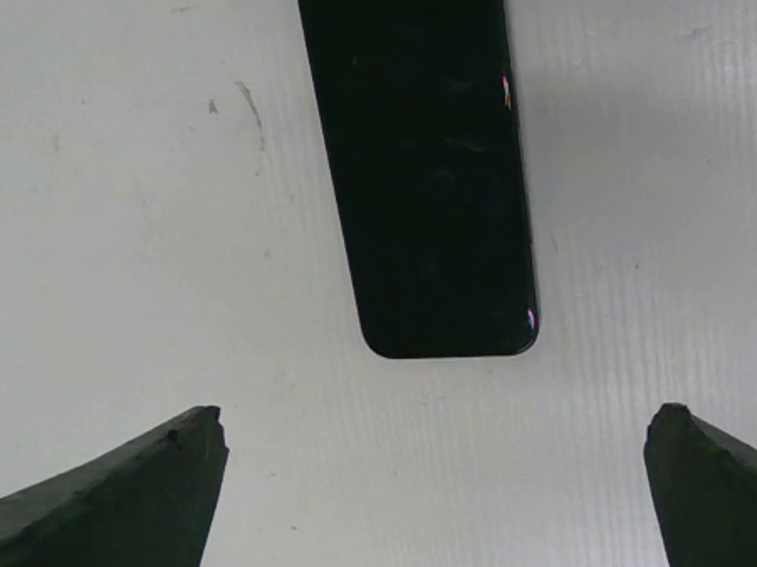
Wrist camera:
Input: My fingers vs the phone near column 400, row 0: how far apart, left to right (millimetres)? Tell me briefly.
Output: It comes to 8 mm left.
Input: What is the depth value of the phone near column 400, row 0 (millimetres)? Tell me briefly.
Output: 246 mm, roughly.
